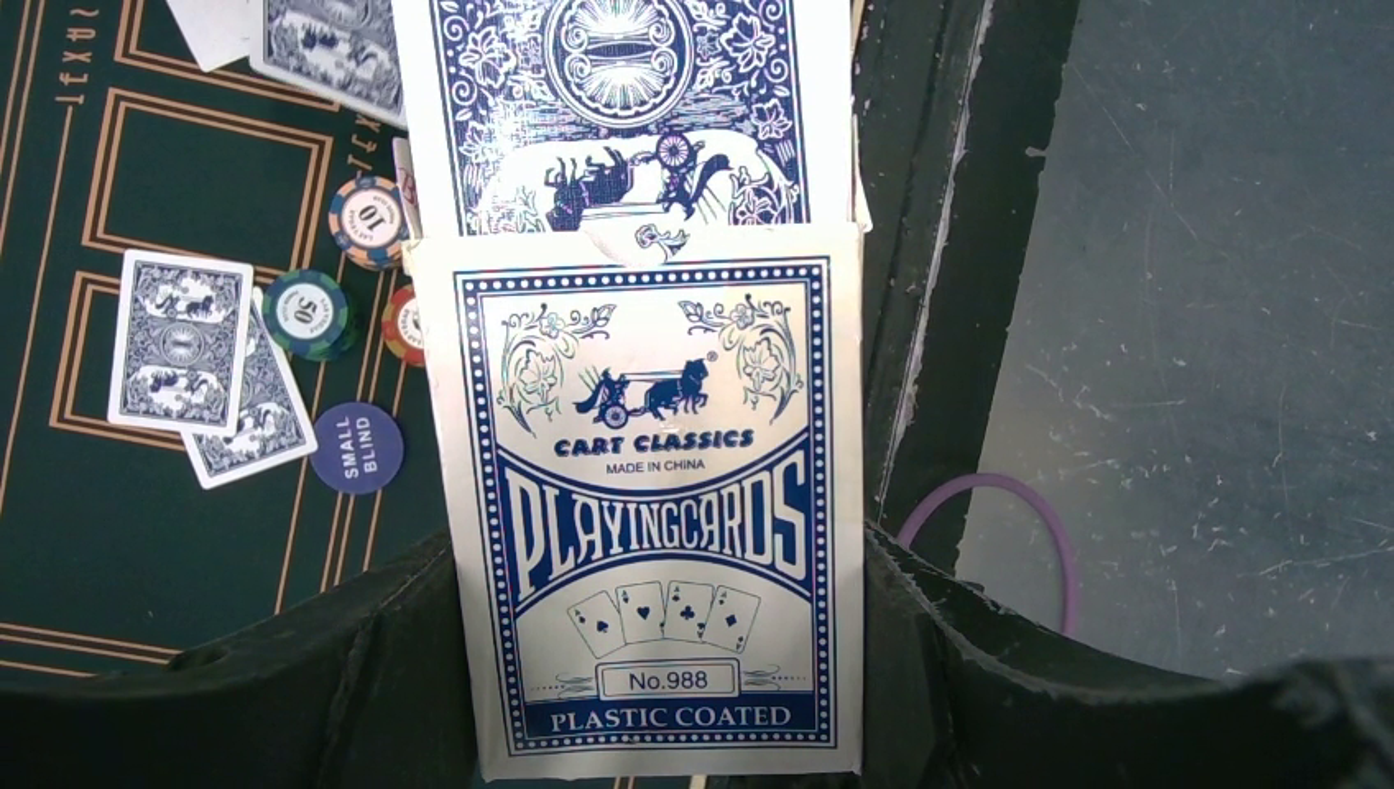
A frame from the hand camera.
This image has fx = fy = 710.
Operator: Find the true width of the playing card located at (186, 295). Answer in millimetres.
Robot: 62 mm.
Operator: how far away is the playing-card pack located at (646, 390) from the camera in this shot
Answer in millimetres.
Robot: 99 mm.
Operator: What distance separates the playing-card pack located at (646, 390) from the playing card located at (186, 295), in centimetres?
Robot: 35.9 cm.
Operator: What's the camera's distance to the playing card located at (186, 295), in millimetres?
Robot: 349 mm.
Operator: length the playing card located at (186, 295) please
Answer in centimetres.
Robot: 8.7 cm.
